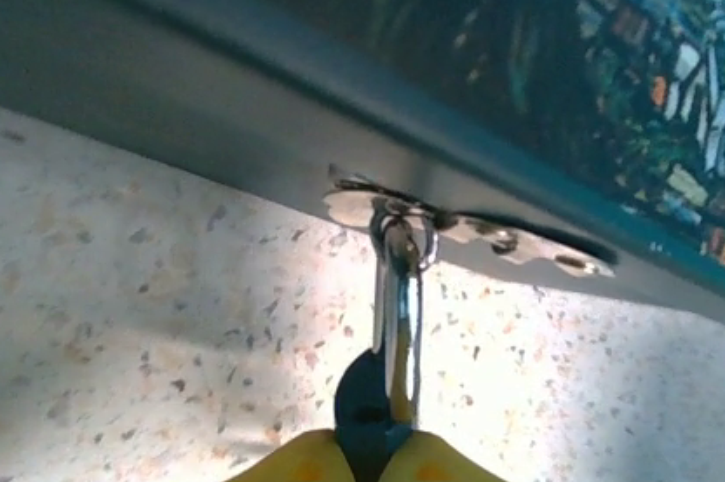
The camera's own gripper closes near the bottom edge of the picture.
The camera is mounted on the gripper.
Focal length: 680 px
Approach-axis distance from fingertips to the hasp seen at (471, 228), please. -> 0.9 cm.
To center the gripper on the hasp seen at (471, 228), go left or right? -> Right.
